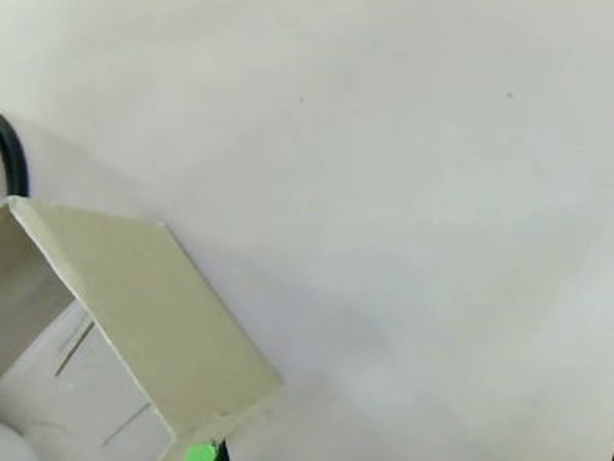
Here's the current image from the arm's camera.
the spot at (336, 398) distance to camera: 236 millimetres
distance from camera to the spot at (405, 40): 247 millimetres
the spot at (125, 452) depth from viewpoint: 255 millimetres
